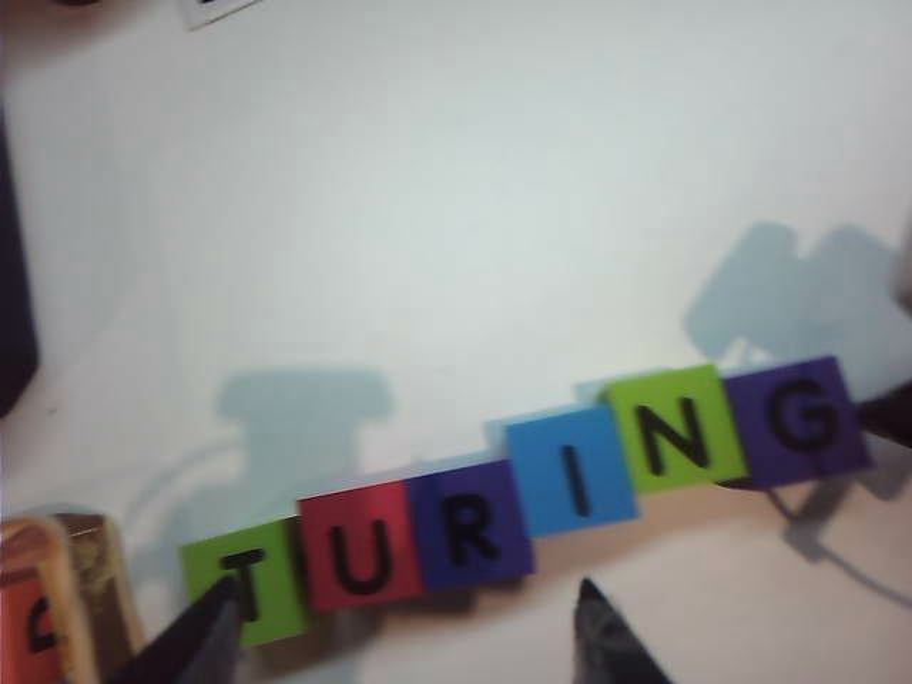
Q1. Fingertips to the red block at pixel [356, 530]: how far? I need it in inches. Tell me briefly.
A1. Something like 8.2 inches.

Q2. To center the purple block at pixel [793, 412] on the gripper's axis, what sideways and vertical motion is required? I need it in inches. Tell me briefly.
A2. The gripper should go 5.8 inches right and 3.3 inches down.

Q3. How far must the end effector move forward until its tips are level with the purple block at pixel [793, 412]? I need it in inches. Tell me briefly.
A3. It's 6.6 inches.

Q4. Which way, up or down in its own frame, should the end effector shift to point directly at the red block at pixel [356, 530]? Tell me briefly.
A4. You'd move down.

